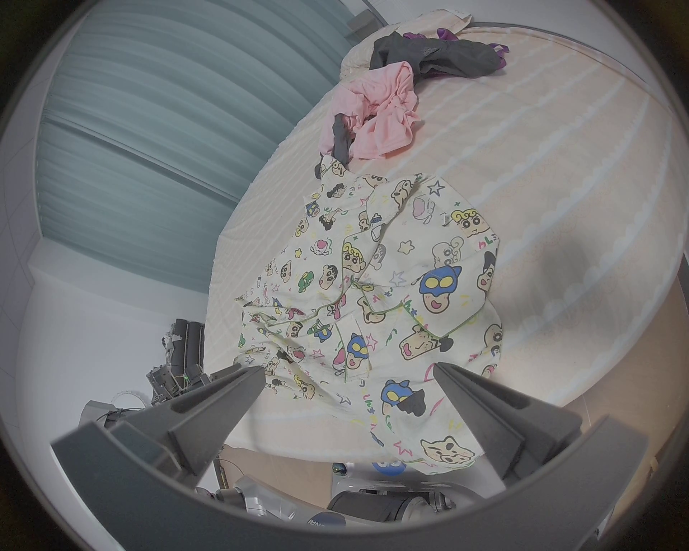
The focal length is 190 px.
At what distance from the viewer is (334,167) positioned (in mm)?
387

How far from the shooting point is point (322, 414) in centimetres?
25.1

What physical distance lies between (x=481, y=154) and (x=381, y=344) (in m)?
0.302

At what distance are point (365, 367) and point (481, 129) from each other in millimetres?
401

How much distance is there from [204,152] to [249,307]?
1422 mm

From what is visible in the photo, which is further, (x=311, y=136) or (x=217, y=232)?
(x=217, y=232)

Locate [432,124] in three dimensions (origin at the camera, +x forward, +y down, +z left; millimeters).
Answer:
(268, -285, -169)

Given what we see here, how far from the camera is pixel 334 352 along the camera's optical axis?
27.5cm

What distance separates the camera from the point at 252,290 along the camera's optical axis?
53.5 centimetres

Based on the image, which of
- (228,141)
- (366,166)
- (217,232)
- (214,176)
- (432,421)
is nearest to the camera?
(432,421)

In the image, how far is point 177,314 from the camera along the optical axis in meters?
1.848

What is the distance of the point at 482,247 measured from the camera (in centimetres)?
17.9

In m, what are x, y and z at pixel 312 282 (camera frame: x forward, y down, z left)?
(0.353, 0.013, 0.061)

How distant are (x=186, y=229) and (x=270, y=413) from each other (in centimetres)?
195.9

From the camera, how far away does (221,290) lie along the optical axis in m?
0.834

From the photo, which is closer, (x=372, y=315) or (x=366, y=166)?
(x=372, y=315)

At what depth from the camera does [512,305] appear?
14.6 centimetres

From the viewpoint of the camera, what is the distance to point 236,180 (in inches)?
52.55

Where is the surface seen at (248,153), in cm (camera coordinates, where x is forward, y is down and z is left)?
(119.4, -96.1, 75.5)

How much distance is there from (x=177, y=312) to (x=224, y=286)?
192.1 centimetres

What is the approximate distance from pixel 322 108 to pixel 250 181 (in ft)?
3.134

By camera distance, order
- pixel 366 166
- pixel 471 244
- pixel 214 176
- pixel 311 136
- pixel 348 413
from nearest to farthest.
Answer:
pixel 471 244, pixel 348 413, pixel 366 166, pixel 311 136, pixel 214 176

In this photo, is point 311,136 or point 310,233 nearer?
point 310,233
